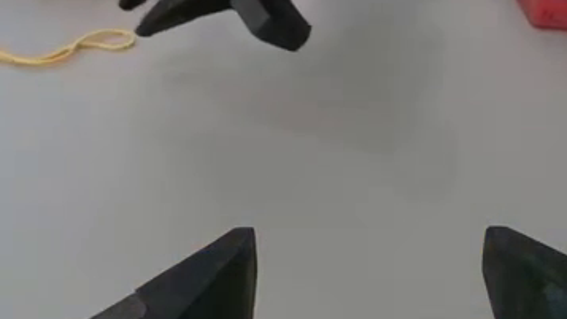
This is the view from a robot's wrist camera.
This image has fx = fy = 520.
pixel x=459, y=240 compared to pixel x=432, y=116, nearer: Pixel x=459, y=240
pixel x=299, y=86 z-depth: 40 cm
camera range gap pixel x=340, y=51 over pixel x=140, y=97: 6 cm
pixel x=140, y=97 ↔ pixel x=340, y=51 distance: 17 cm
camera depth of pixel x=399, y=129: 36 cm
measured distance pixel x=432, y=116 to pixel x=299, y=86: 10 cm
